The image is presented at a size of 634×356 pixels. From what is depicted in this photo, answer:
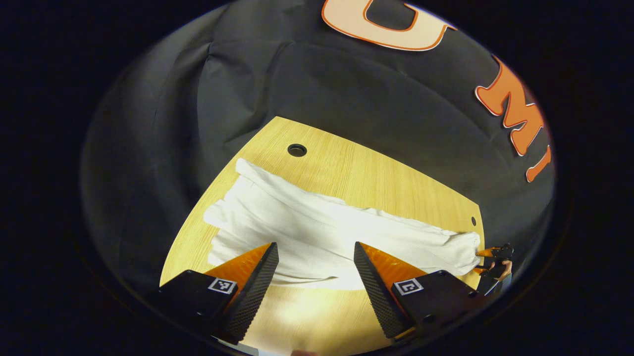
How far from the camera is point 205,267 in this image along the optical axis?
19.0cm

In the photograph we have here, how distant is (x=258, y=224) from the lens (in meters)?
0.267

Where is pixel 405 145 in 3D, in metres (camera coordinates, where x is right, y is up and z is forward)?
(0.297, 0.134, 0.457)

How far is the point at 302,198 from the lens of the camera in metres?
0.308

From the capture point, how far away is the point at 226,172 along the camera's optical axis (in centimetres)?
33.4

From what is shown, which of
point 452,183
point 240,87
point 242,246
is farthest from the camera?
point 452,183

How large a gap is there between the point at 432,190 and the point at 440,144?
0.218 metres

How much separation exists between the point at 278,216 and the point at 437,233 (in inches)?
18.74

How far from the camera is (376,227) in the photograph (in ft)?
1.039

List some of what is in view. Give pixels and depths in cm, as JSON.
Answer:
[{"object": "white trousers", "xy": [322, 233], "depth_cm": 28.5}, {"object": "wooden table", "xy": [346, 168], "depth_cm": 44.2}]

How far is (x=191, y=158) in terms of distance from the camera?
1.333 ft

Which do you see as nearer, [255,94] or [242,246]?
[242,246]

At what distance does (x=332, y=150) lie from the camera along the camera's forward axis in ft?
1.563

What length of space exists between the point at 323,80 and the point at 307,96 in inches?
3.10

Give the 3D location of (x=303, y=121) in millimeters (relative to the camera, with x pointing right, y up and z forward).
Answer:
(-43, 229, 501)

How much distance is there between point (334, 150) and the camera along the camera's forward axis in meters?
0.479

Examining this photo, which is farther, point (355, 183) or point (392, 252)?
point (355, 183)

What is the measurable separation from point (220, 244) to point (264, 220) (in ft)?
0.330
